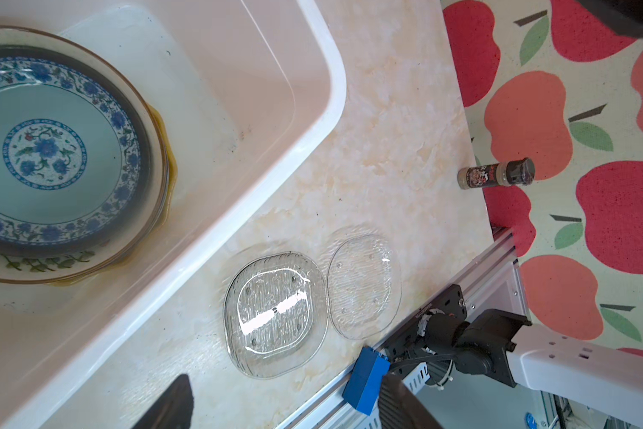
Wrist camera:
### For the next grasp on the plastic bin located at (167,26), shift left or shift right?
Left.

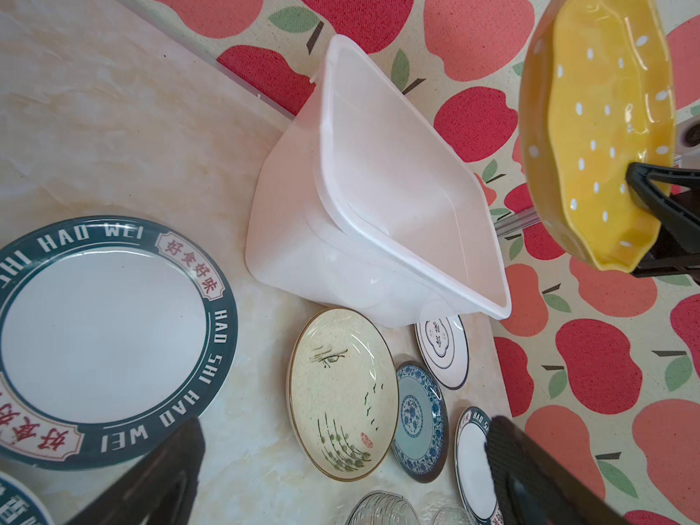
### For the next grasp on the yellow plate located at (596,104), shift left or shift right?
Right.

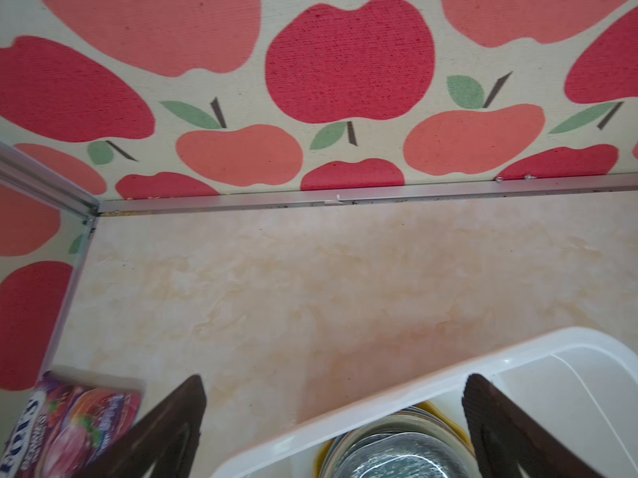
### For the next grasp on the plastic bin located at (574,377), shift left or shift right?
Right.

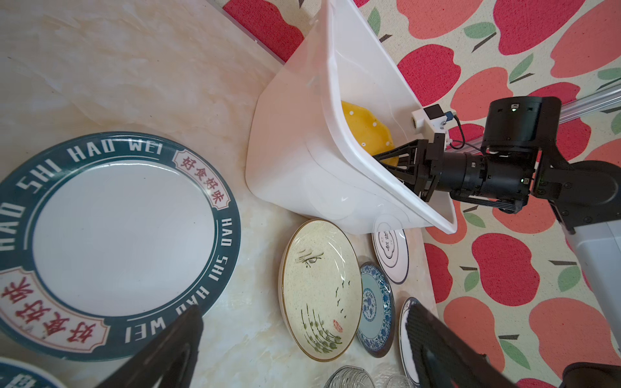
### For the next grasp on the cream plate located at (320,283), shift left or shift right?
Right.

